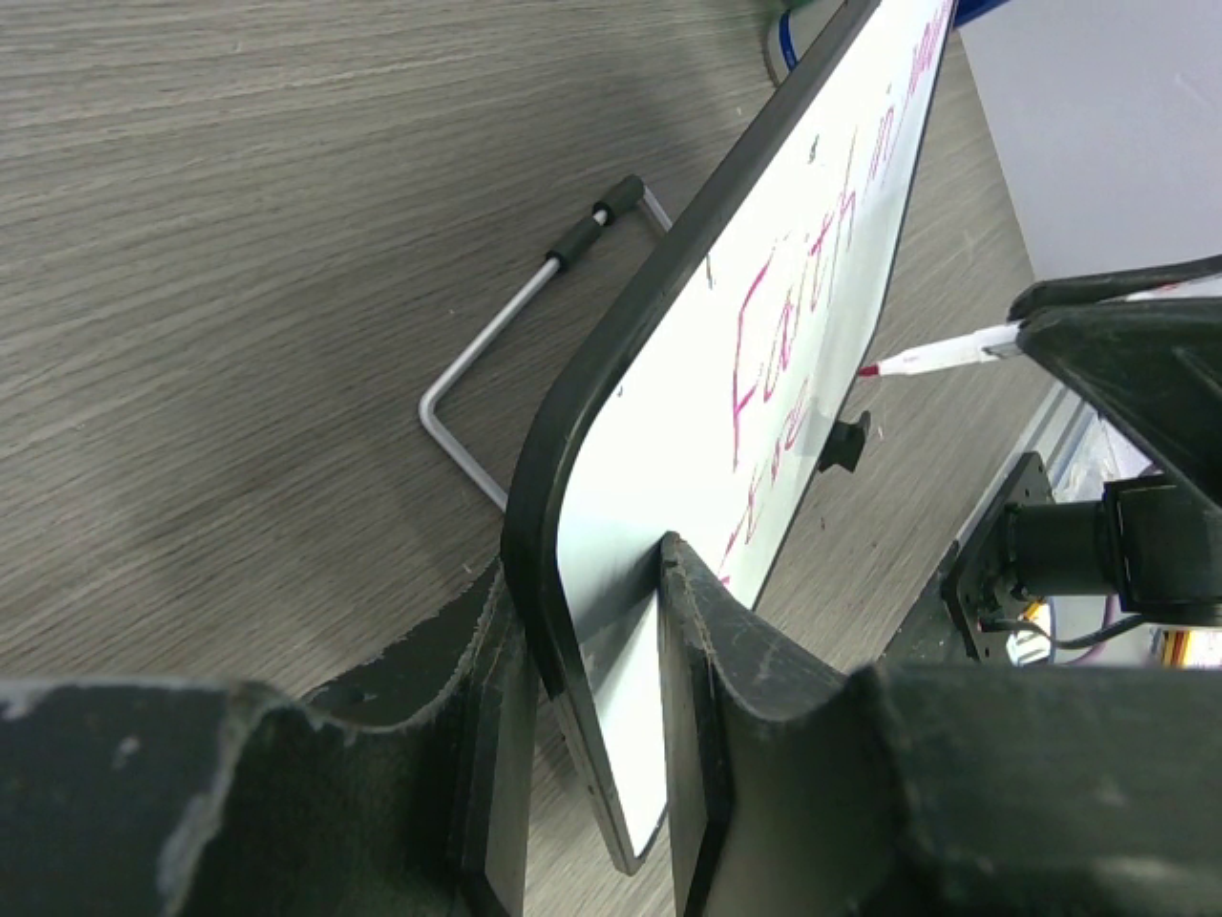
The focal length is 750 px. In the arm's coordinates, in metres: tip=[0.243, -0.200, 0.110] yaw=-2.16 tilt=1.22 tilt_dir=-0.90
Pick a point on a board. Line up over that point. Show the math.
Board: pixel (690, 415)
Spot straight below the gripper: (385, 581)
Gap right in the picture ≈ 0.002 m
Gap up in the picture ≈ 0.024 m
Picture right, in the arm's axes = (cos(yaw), sin(yaw)) = (cos(-2.16), sin(-2.16)) = (-0.556, -0.831)
Picture up, in the arm's axes = (-sin(yaw), cos(yaw)) = (0.831, -0.556)
Move = gap right × picture right + gap up × picture up = 0.002 × (-0.556, -0.831) + 0.024 × (0.831, -0.556) = (0.019, -0.015) m
Target = tip + move = (0.243, -0.200) + (0.019, -0.015) = (0.262, -0.215) m
Length of the move = √(0.019² + (-0.015)²) = 0.024 m
Lined up already (within 0.02 m)? 0.024 ≥ 0.02, so no
